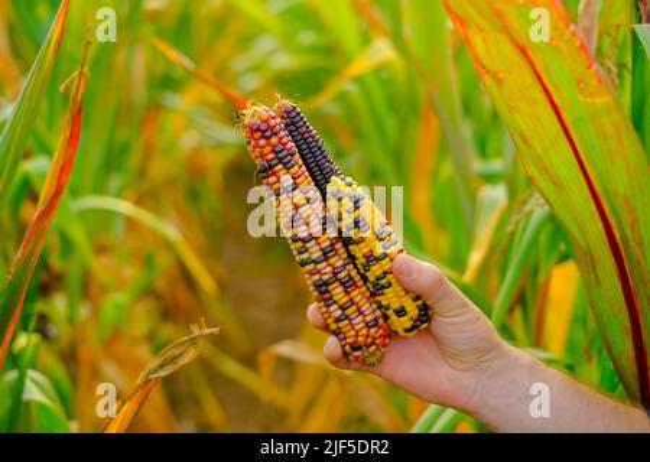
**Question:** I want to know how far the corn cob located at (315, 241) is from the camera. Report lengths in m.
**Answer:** about 0.961 m

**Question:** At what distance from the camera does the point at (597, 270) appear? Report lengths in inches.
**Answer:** about 41.3 in

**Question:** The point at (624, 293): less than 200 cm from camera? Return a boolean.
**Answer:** true

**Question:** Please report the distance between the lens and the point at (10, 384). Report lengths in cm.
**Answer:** about 119.0 cm

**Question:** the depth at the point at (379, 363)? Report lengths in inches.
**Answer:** about 40.5 in

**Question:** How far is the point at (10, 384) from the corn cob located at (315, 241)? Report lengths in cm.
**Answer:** about 35.7 cm

